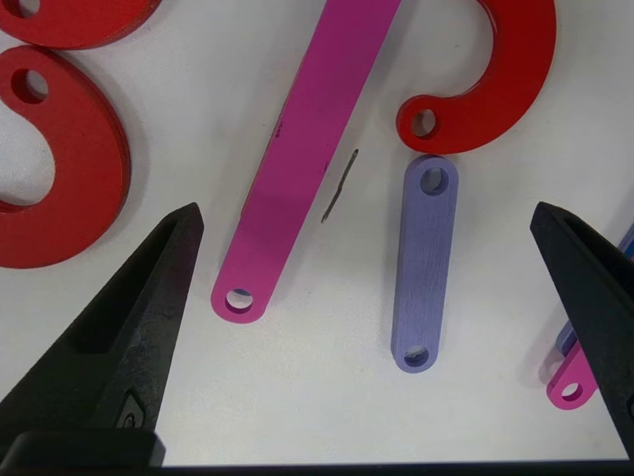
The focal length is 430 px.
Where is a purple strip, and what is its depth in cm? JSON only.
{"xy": [424, 262], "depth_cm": 15.8}
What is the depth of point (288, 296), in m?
0.163
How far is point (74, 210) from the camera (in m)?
0.136
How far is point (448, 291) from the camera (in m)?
0.170
